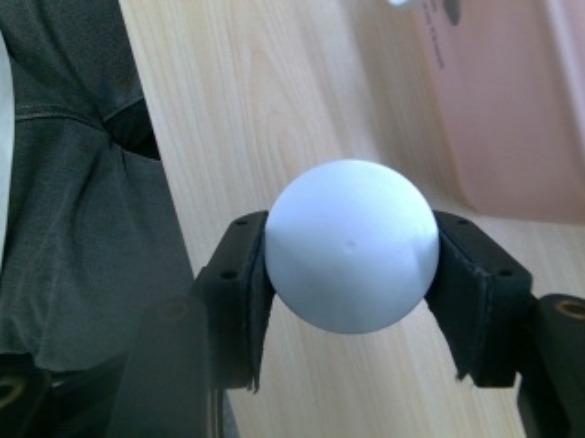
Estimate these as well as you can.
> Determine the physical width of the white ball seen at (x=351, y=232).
3.9 centimeters
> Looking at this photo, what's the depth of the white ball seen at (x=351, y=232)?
8.6 centimeters
